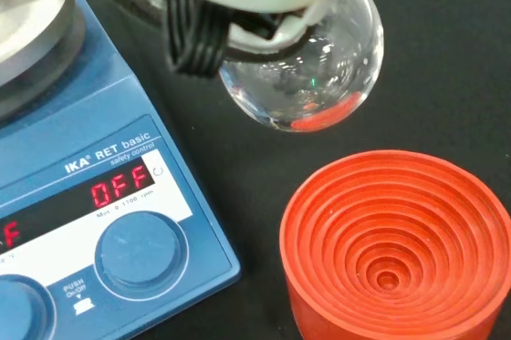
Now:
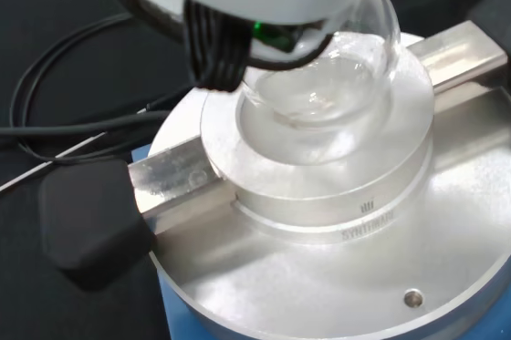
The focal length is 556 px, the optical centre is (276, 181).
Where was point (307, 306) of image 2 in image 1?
out of view
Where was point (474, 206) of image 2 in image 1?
[19, 16]
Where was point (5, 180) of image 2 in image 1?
out of view
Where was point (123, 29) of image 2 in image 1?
out of view
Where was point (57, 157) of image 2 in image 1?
out of view
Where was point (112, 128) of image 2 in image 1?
out of view
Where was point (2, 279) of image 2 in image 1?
out of view
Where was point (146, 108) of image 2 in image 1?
out of view
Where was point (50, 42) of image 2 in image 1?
out of view
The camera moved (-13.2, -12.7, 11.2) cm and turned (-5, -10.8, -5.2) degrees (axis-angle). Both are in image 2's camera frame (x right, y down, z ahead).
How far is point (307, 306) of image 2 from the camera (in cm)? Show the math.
Match in image 1: out of view, so can't triangulate
Depth by eye ≈ 17.5 cm
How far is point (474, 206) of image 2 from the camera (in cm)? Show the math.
Match in image 1: (19, 16)
Lens distortion: small
Without the rotation = (19, 16) rotated by (5, 10.8, 5.2) degrees = (149, -43)
Shift in x = 149 - 474 = -325 px
Pixels from centre = 149 - 276 = -127 px
Depth = (focal length * move right - pixels from centre * move ahead) / shift = (556 * (-13.2) - (-127) * 11.2) / (-325) = (-7339.2 - (-1422.4)) / (-325) = -5916.8 / (-325) = 18.2 cm
